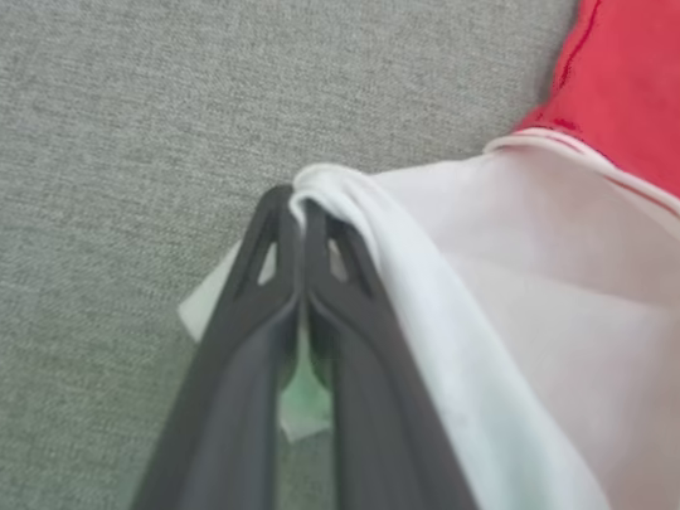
Operator: Distance of point (57, 294) from the lens? No need to be exact.
Robot: It's roughly 5 inches from the lens.
Operator: How far is point (276, 24) located from point (402, 394)? No need to be exact.
Robot: roughly 5 inches
Operator: Which is nearer to the camera, would you say: point (276, 24) or point (10, 58)?
Robot: Point (10, 58) is nearer.
Operator: how much further back is point (399, 112) compared to point (402, 394)
No need to be exact.
Robot: About 3 inches further away.
